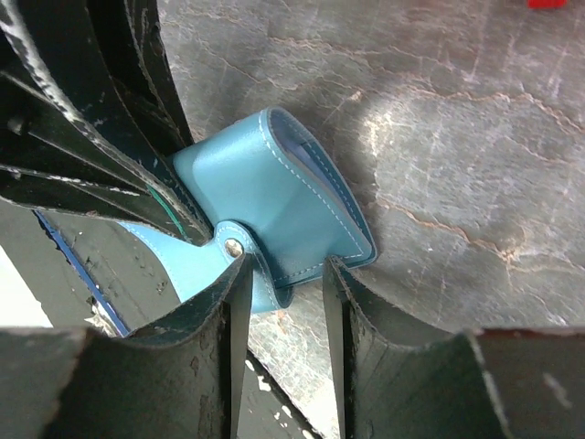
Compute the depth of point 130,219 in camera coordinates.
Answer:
0.15m
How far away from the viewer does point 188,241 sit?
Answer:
0.16m
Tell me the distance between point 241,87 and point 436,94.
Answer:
0.09m
